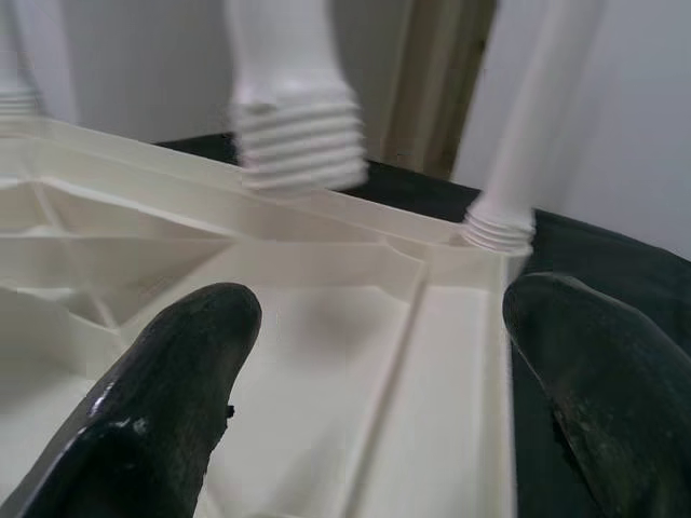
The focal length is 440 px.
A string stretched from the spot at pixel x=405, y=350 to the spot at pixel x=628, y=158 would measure 33.0 centimetres.
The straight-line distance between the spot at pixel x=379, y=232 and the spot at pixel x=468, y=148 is 24.5 centimetres.
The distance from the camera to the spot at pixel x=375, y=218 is 28.6 centimetres.
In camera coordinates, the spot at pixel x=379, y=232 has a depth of 28.4 centimetres.
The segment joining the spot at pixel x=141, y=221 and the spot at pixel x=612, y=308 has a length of 27.2 centimetres.
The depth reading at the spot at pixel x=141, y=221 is 27.8 centimetres.
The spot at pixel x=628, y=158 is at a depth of 39.6 centimetres.
